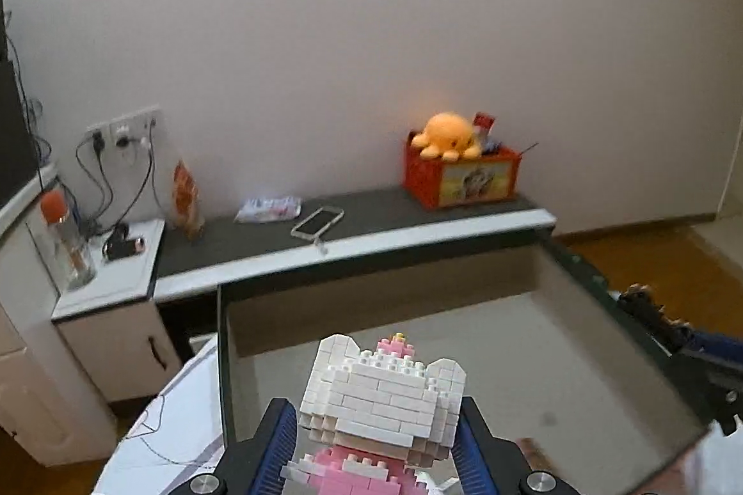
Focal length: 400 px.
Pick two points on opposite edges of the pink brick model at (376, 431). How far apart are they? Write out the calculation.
Actual span ~ 4.1 cm
Edge pixels: (300, 409), (448, 452)
Span in the image = sqrt((448 - 300)**2 + (452 - 409)**2) = 154 px
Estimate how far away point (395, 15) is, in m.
0.935
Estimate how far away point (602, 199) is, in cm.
166.8
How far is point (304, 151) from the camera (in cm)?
113.6
